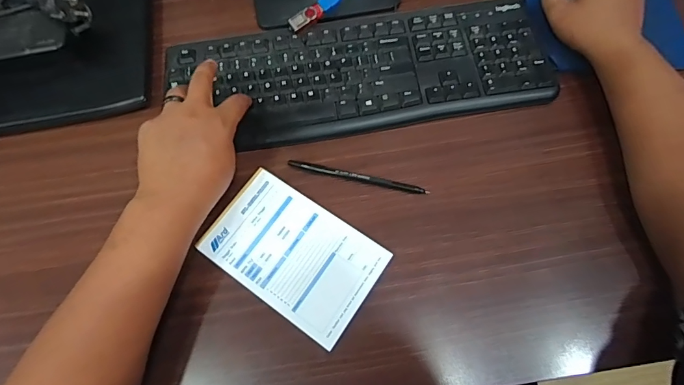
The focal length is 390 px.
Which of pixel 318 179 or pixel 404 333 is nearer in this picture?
pixel 404 333

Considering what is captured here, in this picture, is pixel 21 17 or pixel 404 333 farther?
pixel 21 17

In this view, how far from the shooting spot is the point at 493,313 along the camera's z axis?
0.366 metres

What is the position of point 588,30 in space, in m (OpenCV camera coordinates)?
(0.265, -0.174, 0.414)

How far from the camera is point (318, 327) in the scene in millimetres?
354

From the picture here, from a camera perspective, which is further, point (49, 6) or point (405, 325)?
point (49, 6)

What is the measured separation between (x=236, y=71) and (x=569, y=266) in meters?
0.411

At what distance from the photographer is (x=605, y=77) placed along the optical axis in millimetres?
409

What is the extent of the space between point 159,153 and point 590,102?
0.452 metres

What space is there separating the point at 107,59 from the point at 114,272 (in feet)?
1.022

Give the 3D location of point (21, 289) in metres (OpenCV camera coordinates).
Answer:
(-0.311, 0.094, 0.374)

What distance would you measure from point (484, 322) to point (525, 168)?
0.167 meters

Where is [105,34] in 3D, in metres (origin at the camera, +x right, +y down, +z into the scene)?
(-0.299, -0.200, 0.488)

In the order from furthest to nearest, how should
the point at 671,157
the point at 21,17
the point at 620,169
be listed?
the point at 21,17 → the point at 620,169 → the point at 671,157

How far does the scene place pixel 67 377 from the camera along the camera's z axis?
27.1cm

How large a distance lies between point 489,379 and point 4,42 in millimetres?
619

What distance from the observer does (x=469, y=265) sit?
37.8 centimetres

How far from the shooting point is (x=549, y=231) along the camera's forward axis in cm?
38.8

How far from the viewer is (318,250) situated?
1.253 feet

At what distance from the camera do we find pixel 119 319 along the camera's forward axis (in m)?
0.293

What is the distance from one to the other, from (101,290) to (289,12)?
38.5 cm

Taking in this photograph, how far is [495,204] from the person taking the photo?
15.82 inches

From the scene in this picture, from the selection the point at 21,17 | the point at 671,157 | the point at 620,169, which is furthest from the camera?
the point at 21,17
